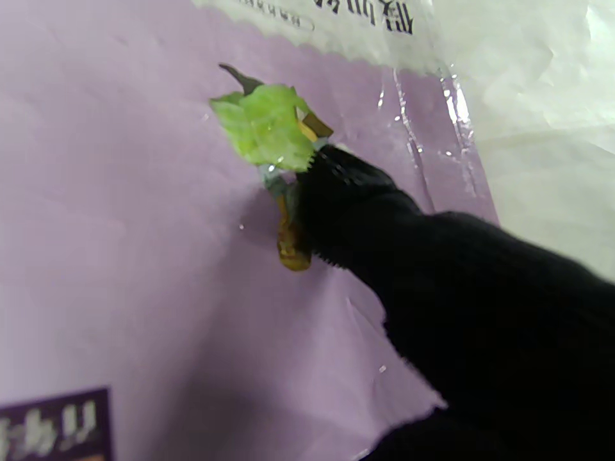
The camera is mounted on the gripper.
> Estimate depth: point [580, 95]. Tell me briefly.
The distance from the camera to point [580, 95] is 0.534 m.
> Need depth of point [507, 161] from the camera. Tell me briefly.
The camera sees point [507, 161] at a depth of 0.489 m.
> What's the distance from my viewpoint to point [510, 221]? Tell me briefly.
Point [510, 221] appears at a camera distance of 0.466 m.
> How far does point [551, 162] lie from the point of view of this shot? Tell me briefly.
From the lens, point [551, 162] is about 0.492 m away.
> Depth reading at point [594, 264]? Tell me briefly.
In this image, the depth of point [594, 264] is roughly 0.453 m.
> Need depth of point [603, 152] from the camera. Tell me briefly.
The distance from the camera to point [603, 152] is 0.504 m.
